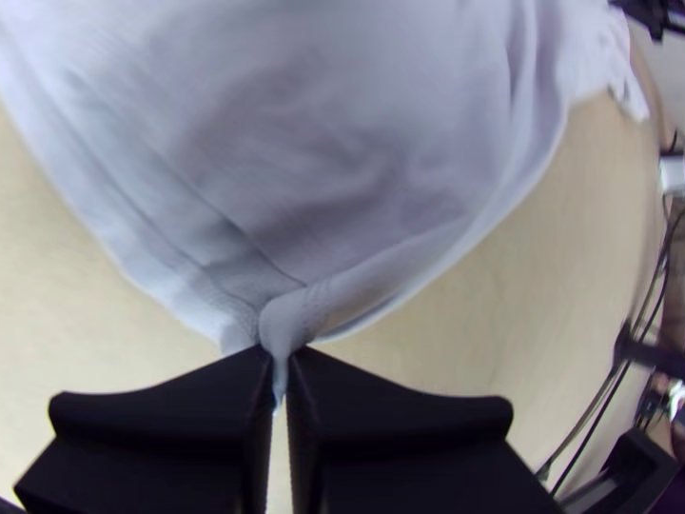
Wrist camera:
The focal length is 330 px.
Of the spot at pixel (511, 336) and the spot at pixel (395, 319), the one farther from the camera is the spot at pixel (511, 336).
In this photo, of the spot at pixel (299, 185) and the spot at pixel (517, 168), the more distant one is the spot at pixel (517, 168).
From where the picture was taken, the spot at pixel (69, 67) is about 3 in away.
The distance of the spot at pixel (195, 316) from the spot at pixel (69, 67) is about 5 in.
